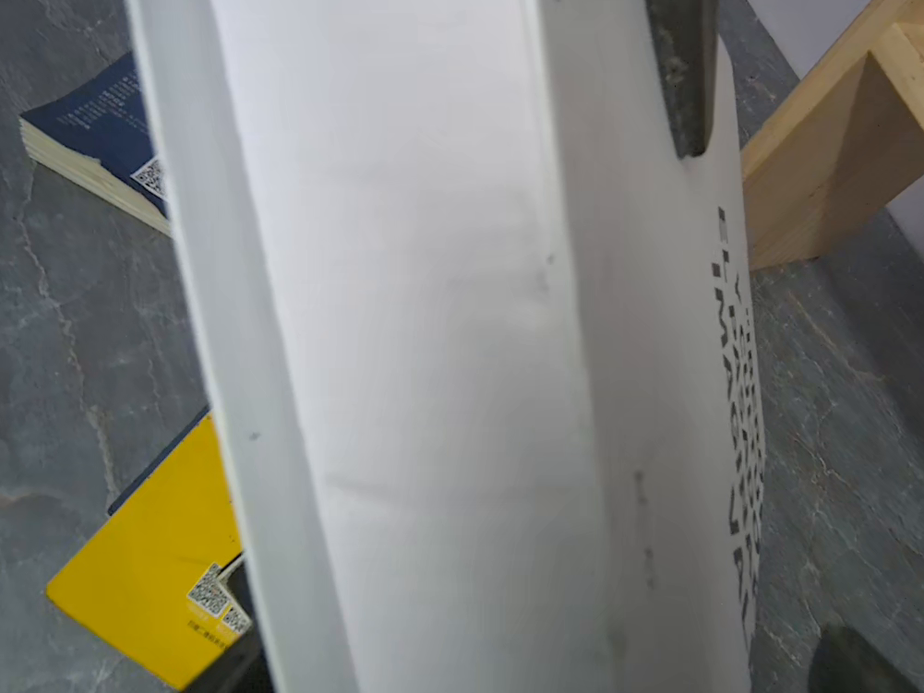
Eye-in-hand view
If a cloth were dragged sideways across the view toward the left, which would be the final one it met, the yellow book at (138, 587) or the thick white book at (464, 264)?
Options: the yellow book | the thick white book
Answer: the yellow book
Imagine showing someone this image flipped left-to-right; which object would they see farther left, the yellow book at (138, 587) or the thick white book at (464, 264)?
Options: the yellow book | the thick white book
Answer: the thick white book
If a scanner read this picture from top to bottom, which of the thick white book at (464, 264) or the yellow book at (138, 587) would get scanned last?
Options: the yellow book | the thick white book
Answer: the yellow book
Suppose we store range-from-camera for the yellow book at (138, 587) and the thick white book at (464, 264). Which gets the maximum of the two ranges, the thick white book at (464, 264) or the yellow book at (138, 587)?
Options: the yellow book | the thick white book
Answer: the yellow book
